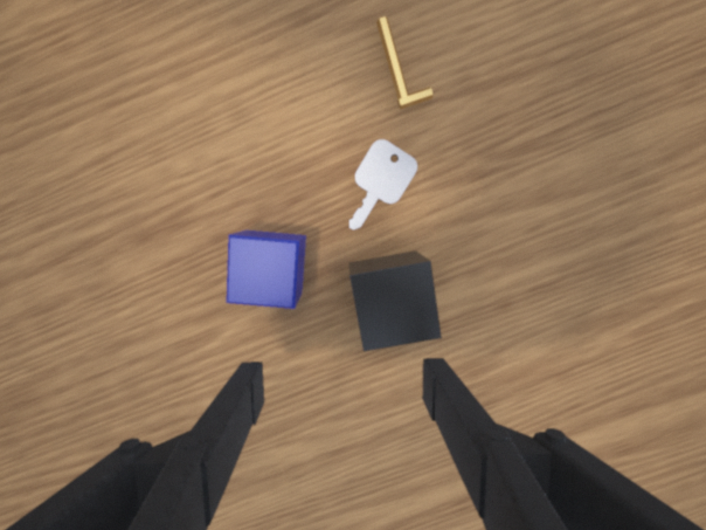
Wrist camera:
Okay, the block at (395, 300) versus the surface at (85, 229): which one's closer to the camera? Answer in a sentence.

That's the block at (395, 300).

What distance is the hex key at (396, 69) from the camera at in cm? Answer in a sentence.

Its depth is about 16.7 centimeters.

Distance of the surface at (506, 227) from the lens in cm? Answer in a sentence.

It's about 18.5 centimeters away.

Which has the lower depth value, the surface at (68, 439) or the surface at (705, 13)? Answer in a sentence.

The surface at (705, 13) is nearer.

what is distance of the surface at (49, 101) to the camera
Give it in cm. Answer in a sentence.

The surface at (49, 101) sits about 17.1 centimeters away.

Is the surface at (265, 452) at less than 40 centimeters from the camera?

Yes

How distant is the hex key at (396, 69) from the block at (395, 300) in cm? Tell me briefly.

approx 10.4 centimeters

